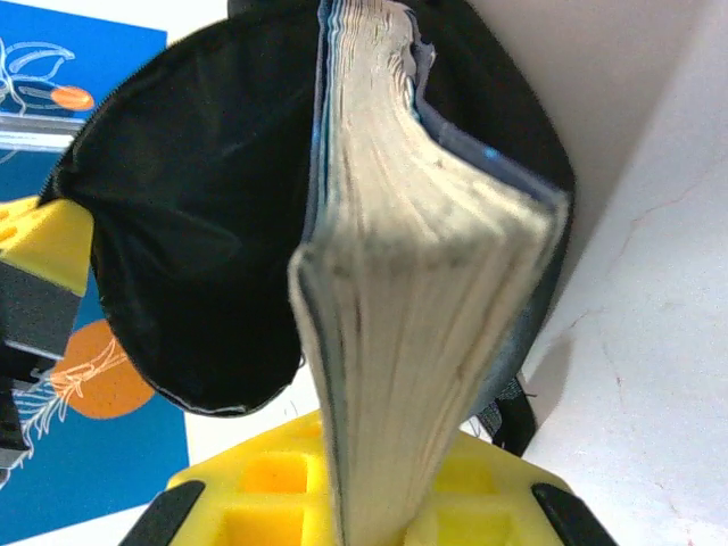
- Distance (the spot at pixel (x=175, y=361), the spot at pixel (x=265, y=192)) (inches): 4.5
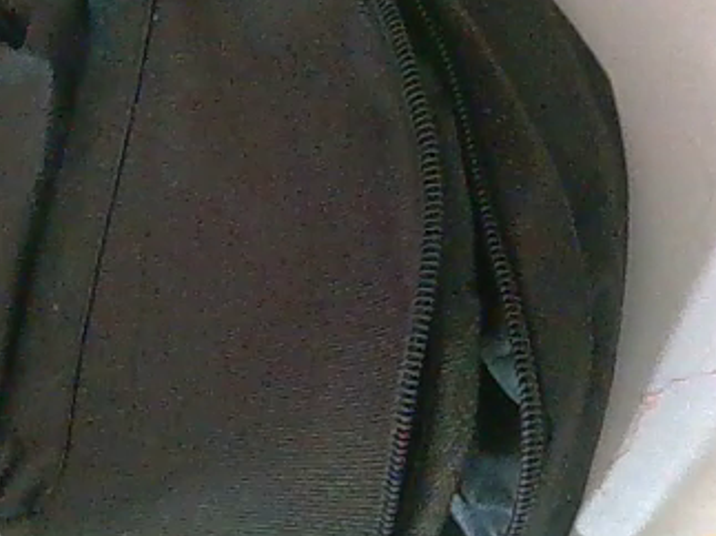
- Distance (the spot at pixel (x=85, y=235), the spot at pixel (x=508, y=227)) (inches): 6.6
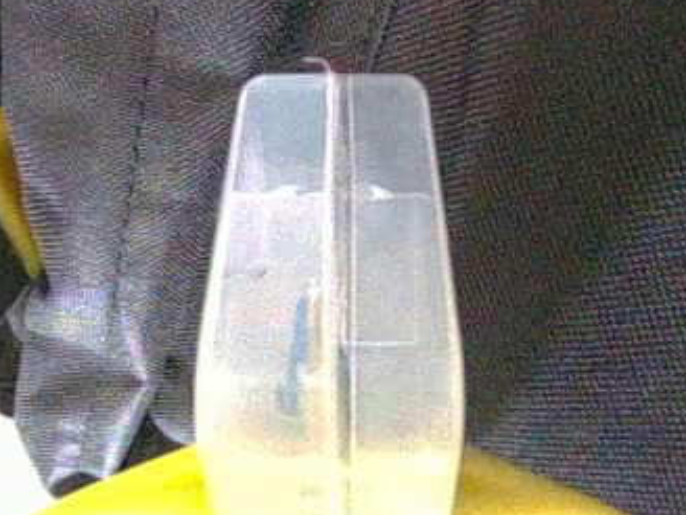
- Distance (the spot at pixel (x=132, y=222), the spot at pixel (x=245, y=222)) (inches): 4.1
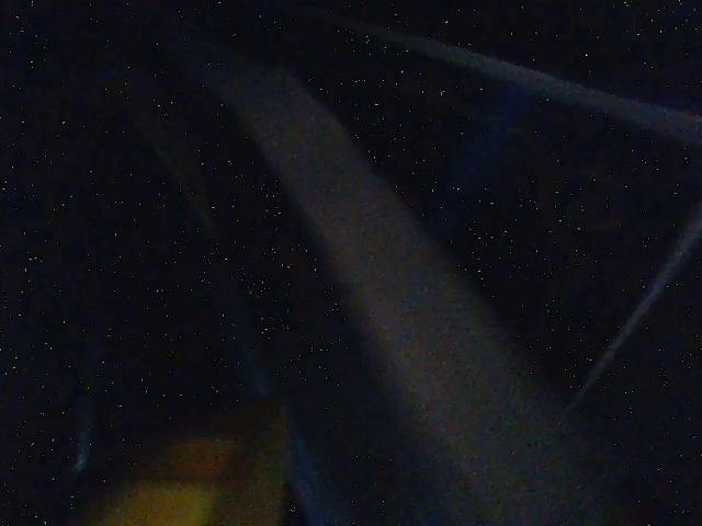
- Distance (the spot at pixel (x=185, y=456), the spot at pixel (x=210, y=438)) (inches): 0.2
